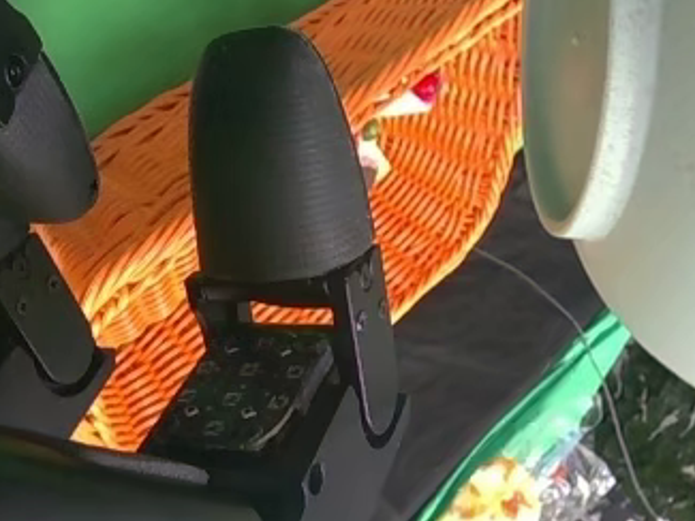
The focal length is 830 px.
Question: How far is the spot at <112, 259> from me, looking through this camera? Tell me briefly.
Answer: Around 276mm.

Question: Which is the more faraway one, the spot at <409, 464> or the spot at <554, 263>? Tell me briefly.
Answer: The spot at <554, 263> is more distant.

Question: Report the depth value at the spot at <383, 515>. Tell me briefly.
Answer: Close to 926mm.

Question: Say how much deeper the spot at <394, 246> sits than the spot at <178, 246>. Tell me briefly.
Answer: 210mm behind.

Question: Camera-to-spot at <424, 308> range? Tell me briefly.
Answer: Somewhere near 1095mm.

